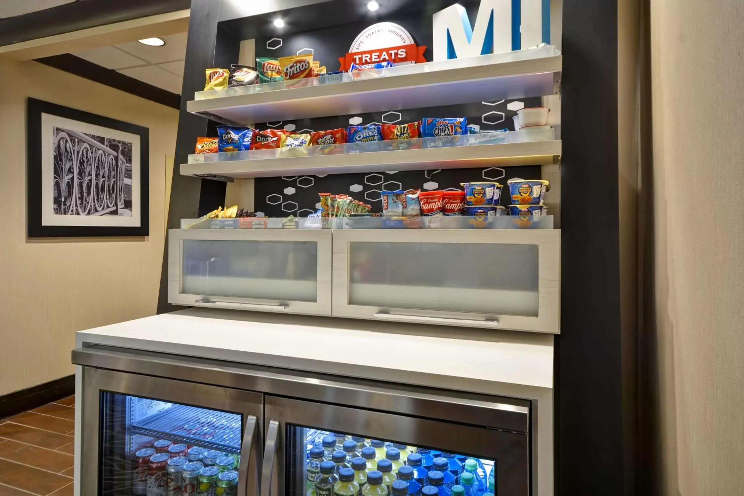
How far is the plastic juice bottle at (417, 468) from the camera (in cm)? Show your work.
Opposite edges: (408, 454), (424, 483)
Actual span ≈ 8.9 cm
Apparent span = √((424 − 408)² + (483 − 454)²) = 33 px
Focal length ≈ 460 px
Depth = focal length × actual span / apparent span = 460 × 8.9 / 33 = 124.1 cm
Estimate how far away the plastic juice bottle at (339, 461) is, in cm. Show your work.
Opposite edges: (338, 450), (338, 473)
Actual span ≈ 6.5 cm
Apparent span = 473 − 450 = 23 px
Depth = focal length × actual span / apparent span = 460 × 6.5 / 23 = 130.0 cm
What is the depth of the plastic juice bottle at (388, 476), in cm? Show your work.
Opposite edges: (378, 460), (391, 492)
Actual span ≈ 9.2 cm
Apparent span = √((391 − 378)² + (492 − 460)²) = 35 px
Depth = focal length × actual span / apparent span = 460 × 9.2 / 35 = 120.9 cm
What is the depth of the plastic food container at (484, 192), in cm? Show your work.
Opposite edges: (461, 185), (502, 185)
Actual span ≈ 13.3 cm
Apparent span = 502 − 461 = 41 px
Depth = focal length × actual span / apparent span = 460 × 13.3 / 41 = 149.2 cm
